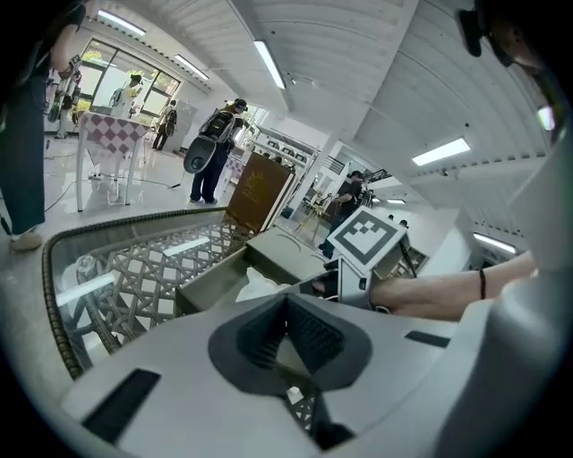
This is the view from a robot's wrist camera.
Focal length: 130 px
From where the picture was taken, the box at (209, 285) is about 0.175 m away.
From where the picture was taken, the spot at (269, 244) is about 0.302 m away.
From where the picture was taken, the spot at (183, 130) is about 3.488 m away.
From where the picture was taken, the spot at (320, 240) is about 3.284 m away.
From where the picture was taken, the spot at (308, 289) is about 0.161 m away.
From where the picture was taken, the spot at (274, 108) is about 3.318 m away.
